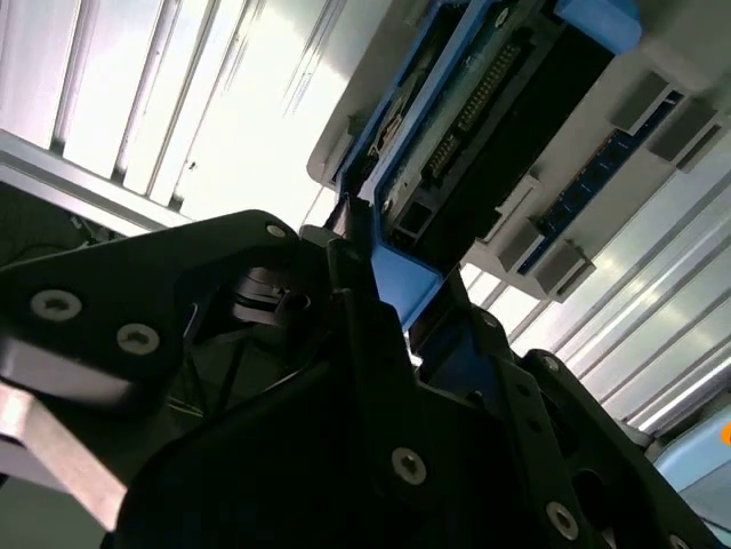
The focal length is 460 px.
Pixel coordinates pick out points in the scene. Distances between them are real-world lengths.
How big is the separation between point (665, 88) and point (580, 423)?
0.225 meters

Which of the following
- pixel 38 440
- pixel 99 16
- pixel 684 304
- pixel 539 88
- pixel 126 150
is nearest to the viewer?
pixel 38 440

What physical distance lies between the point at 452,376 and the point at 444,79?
3.30 inches

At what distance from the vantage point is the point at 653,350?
14.88 inches

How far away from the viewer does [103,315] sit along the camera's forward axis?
2.58 inches

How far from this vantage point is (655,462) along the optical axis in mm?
410

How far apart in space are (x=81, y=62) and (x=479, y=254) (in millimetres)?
276

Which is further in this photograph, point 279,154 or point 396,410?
point 279,154

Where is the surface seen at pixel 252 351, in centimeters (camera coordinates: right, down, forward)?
(-32.8, 23.6, 135.0)

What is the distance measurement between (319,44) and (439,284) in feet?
0.647

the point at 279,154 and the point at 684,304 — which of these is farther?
the point at 684,304

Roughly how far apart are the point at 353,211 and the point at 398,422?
83 millimetres

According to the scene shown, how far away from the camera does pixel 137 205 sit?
1.011ft

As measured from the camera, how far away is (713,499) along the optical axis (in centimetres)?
43.5

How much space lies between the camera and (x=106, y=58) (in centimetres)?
26.1

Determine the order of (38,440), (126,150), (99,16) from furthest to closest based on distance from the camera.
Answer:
1. (126,150)
2. (99,16)
3. (38,440)

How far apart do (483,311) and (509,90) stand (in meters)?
0.059

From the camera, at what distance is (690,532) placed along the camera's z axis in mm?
81

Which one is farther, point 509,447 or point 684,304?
point 684,304

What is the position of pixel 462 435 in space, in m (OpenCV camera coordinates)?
(0.018, 0.030, 0.084)

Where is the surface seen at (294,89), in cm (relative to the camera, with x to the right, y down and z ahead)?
(-4.2, -11.0, 27.2)

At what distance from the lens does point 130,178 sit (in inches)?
11.79

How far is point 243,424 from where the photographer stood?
67 millimetres
